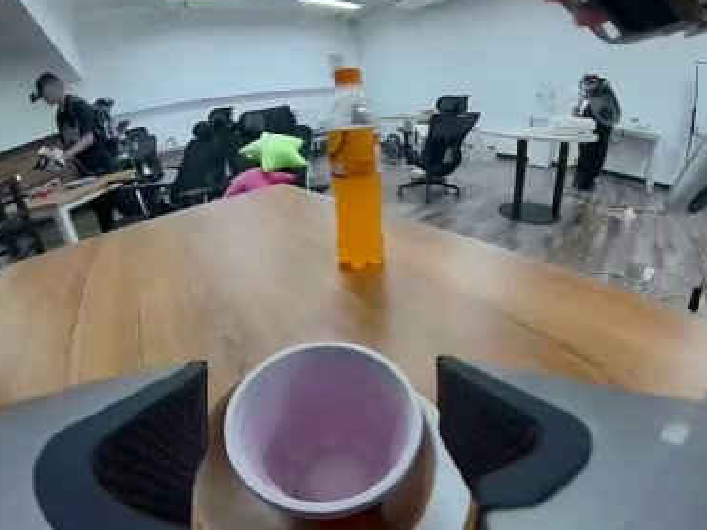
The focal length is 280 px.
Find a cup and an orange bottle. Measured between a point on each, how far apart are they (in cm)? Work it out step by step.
Cup: at (345, 443), depth ≈ 15.1 cm
Orange bottle: at (349, 127), depth ≈ 30.4 cm
Offset in the image plane ≈ 24.5 cm
Depth offset = 30.4 - 15.1 = 15.3 cm
Total distance = sqrt(offset in the image plane^2 + depth offset^2) = sqrt(24.5^2 + 15.3^2) = 28.9 cm
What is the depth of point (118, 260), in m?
0.460
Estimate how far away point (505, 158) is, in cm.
480.6
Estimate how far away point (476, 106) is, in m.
4.711
